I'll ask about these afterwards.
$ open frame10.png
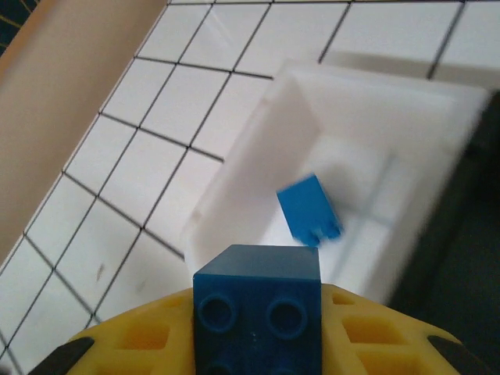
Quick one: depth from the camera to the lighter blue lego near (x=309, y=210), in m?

Approx. 0.214 m.

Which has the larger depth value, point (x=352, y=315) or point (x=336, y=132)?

Point (x=336, y=132).

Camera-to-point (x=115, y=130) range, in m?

Approx. 0.415 m.

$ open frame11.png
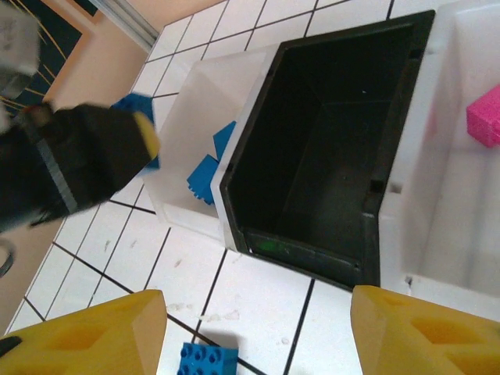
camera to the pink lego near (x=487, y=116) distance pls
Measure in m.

Approx. 0.188 m.

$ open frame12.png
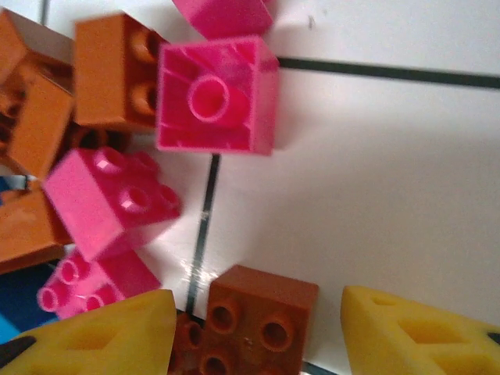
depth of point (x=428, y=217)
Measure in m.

Approx. 0.091 m.

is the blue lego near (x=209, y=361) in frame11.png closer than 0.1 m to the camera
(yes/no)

No.

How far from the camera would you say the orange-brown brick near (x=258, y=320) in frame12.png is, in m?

Approx. 0.087 m.

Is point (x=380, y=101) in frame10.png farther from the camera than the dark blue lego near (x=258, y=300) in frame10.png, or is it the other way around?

Point (x=380, y=101) in frame10.png.

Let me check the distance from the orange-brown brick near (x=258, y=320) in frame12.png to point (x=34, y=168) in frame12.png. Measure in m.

Approx. 0.088 m.

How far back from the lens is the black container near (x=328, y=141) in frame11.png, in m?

Approx. 0.287 m.

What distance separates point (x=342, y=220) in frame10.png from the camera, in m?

Approx. 0.233 m.

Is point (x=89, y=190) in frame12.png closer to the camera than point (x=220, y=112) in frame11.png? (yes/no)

Yes.

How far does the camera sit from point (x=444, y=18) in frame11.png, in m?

Approx. 0.182 m.

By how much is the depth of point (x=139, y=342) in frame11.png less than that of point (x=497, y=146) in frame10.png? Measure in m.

0.063 m.

